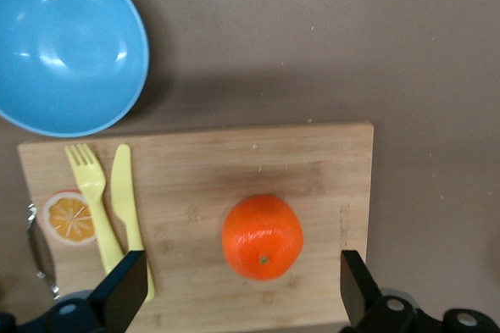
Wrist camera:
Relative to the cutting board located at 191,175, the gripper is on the right.
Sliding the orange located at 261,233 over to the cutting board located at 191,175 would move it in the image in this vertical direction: up.
